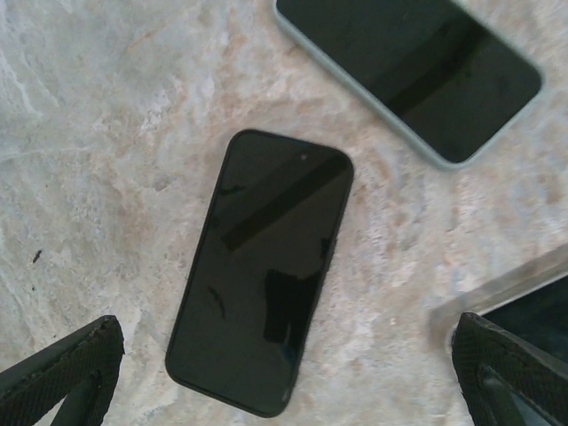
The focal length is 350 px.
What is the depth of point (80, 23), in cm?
24.1
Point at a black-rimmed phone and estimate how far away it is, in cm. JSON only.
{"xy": [262, 271], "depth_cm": 19.4}
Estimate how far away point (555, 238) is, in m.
0.179
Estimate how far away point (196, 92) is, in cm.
22.0
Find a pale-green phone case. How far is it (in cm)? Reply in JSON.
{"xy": [409, 71], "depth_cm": 19.0}
